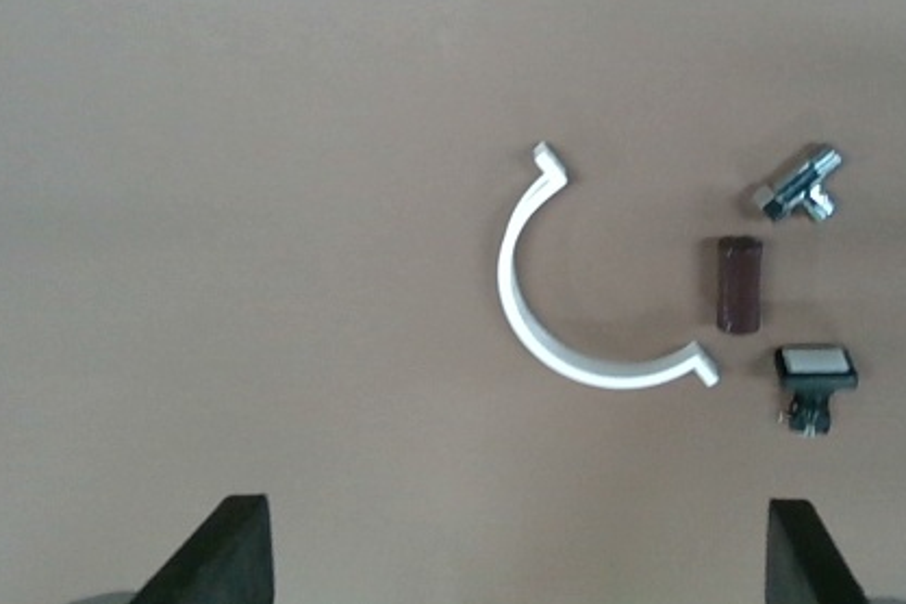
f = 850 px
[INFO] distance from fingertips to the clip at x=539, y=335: 42cm
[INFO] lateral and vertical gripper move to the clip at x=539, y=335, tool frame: left by 1cm, then down by 5cm
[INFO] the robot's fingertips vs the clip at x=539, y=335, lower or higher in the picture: lower
